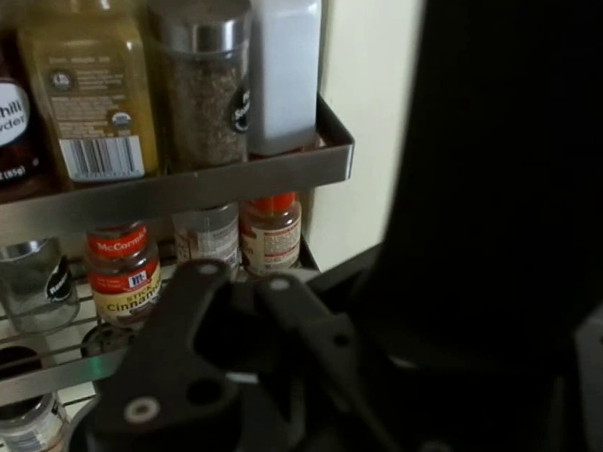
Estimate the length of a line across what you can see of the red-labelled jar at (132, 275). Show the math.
Real span ~ 4.2 cm
Endpoints: (90, 285), (160, 270)
Span in pixels = sqrt((160 - 90)**2 + (285 - 270)**2) = 72 px
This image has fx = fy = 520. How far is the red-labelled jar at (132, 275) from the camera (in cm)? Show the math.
Depth = focal length * real span / span in pixels = 520 * 4.2 / 72 = 30.3 cm
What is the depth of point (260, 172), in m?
0.274
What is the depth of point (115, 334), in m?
0.334
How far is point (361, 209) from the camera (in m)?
0.426
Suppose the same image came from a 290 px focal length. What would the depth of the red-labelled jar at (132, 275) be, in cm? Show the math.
Depth = focal length * real span / span in pixels = 290 * 4.2 / 72 = 16.9 cm
